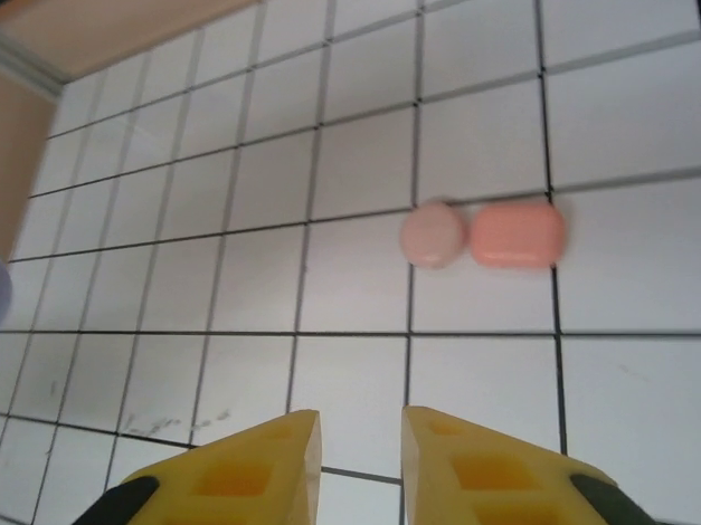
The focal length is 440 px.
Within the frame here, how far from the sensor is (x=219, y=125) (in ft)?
1.633

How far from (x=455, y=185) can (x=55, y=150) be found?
24.74 inches

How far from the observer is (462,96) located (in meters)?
0.364

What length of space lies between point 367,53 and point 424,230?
0.211 meters

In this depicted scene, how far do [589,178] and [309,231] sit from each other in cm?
22.4

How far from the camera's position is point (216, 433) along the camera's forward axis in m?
0.376

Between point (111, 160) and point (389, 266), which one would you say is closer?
point (389, 266)

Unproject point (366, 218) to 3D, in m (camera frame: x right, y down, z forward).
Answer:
(0.013, -0.037, 0.371)

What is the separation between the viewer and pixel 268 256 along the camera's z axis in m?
0.408

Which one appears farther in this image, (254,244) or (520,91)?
(254,244)

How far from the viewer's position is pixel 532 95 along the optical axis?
0.335 metres

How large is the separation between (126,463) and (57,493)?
0.337 feet

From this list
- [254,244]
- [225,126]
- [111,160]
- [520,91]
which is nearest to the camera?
[520,91]

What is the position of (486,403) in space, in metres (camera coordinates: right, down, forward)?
(0.089, 0.092, 0.285)

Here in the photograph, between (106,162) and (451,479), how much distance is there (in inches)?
25.41

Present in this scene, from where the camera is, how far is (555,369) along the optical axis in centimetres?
27.3

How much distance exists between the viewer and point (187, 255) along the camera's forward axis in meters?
0.460

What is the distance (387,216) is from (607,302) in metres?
0.170

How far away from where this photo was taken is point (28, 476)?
47.2 cm

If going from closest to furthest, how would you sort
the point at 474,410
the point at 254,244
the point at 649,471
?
1. the point at 649,471
2. the point at 474,410
3. the point at 254,244

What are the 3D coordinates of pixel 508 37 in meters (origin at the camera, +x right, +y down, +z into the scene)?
(0.129, -0.184, 0.360)

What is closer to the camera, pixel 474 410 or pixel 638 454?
pixel 638 454

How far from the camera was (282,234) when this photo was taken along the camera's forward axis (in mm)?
408
